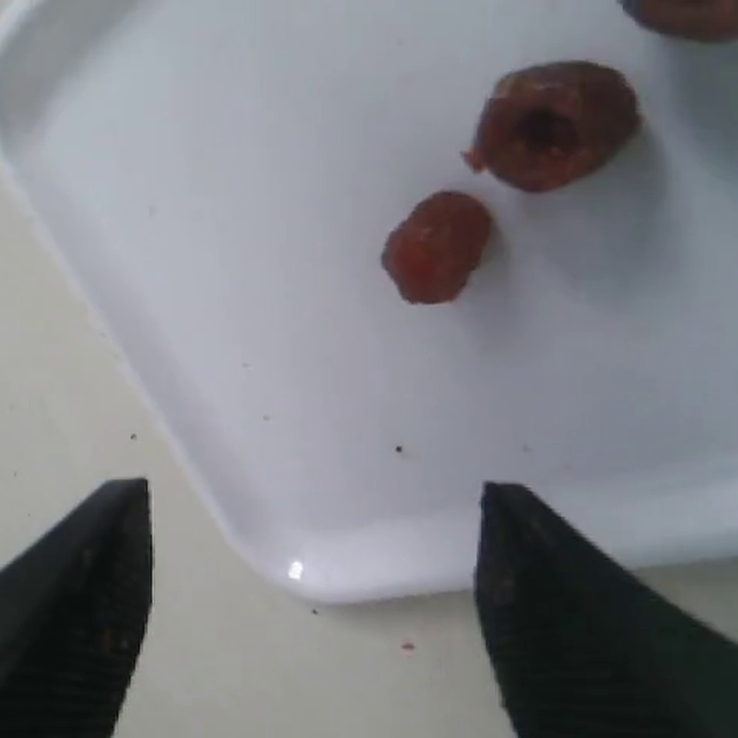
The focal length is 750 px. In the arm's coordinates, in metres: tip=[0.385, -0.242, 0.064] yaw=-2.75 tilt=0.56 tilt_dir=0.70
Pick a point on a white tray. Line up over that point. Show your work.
White tray: at (217, 157)
Going straight down, the gripper lands at: (487, 331)
Gap right in the picture ≈ -0.077 m
Gap up in the picture ≈ 0.029 m
Picture right, in the arm's axes = (cos(yaw), sin(yaw)) = (cos(-2.75), sin(-2.75)) = (-0.924, -0.382)
Picture up, in the arm's axes = (-sin(yaw), cos(yaw)) = (0.382, -0.924)
Move = gap right × picture right + gap up × picture up = -0.077 × (-0.924, -0.382) + 0.029 × (0.382, -0.924) = (0.082, 0.003) m
Target = tip + move = (0.385, -0.242) + (0.082, 0.003) = (0.467, -0.239) m
Length of the move = √(0.082² + 0.003²) = 0.082 m
Lined up to begin with (within 0.02 m)? 0.082 ≥ 0.02, so no
